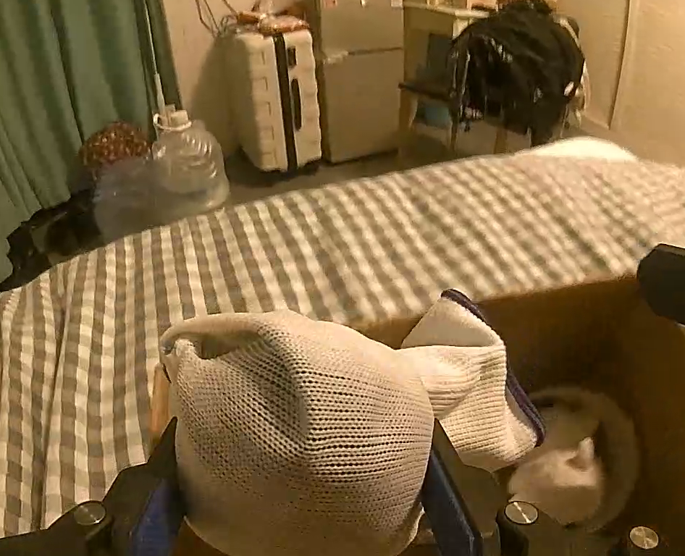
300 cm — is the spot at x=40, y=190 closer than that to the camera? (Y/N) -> Y
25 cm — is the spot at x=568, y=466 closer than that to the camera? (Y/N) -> Y
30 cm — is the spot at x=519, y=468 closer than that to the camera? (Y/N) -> Y
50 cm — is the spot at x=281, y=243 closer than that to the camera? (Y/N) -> Y
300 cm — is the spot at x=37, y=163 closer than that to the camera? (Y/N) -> Y
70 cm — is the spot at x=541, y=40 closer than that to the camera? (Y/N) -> N
